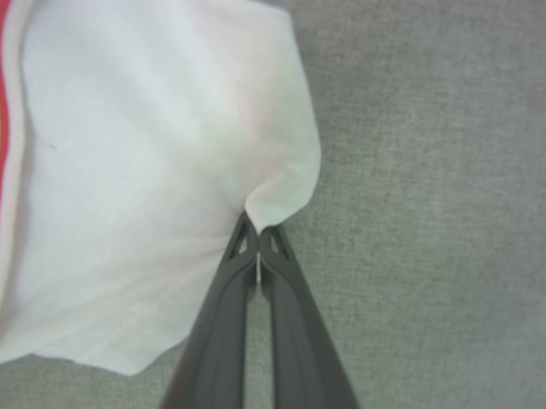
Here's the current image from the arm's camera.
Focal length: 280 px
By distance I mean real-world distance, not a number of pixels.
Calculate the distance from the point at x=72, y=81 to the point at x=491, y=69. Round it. 6 inches.
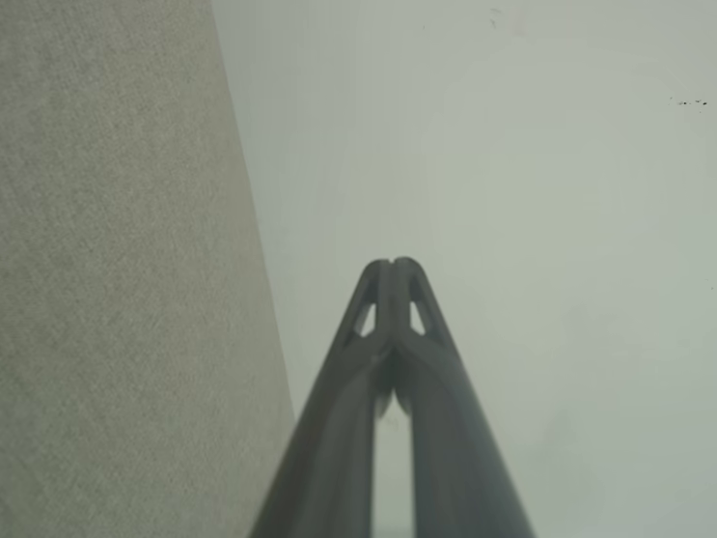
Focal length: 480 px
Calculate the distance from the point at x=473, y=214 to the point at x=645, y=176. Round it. 8 inches.
